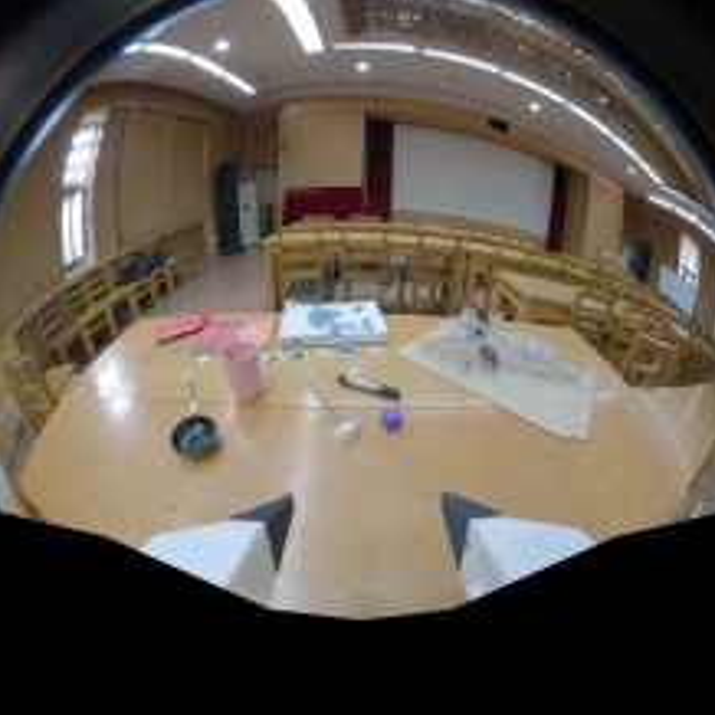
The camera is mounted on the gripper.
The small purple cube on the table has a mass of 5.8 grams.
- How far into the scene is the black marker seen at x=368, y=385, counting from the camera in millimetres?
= 579
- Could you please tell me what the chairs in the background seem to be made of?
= The chairs seem to be made of wood.
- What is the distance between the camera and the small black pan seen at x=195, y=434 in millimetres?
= 453
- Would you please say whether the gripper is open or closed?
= It is open.
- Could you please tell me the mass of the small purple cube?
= The small purple cube has a mass of 5.8 grams.
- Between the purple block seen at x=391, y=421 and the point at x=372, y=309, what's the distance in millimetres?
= 448
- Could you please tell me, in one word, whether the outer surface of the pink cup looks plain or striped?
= Plain
